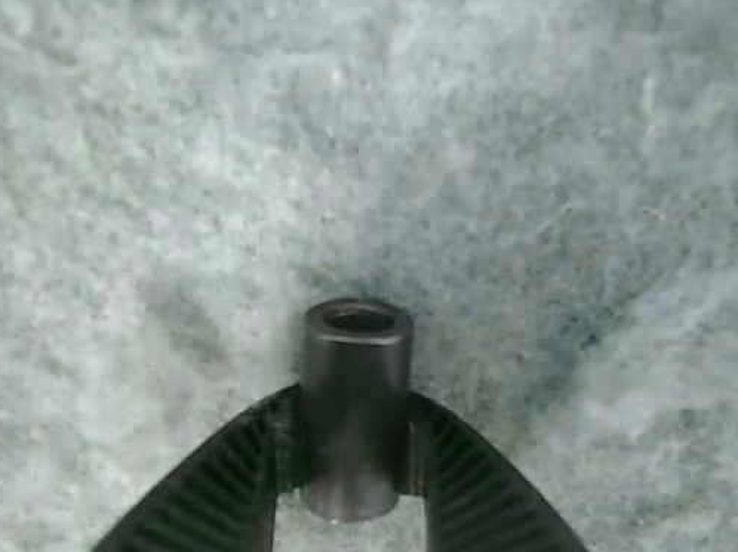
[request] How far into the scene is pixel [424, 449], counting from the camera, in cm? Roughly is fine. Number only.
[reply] 11
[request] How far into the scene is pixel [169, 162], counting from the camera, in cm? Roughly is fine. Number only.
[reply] 11
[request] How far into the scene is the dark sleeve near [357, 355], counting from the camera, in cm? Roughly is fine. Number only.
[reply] 10
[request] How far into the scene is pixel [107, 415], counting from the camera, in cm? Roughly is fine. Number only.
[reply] 12
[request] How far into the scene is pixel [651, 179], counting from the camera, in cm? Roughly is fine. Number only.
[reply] 11
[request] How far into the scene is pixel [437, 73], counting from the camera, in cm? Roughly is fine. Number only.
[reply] 10
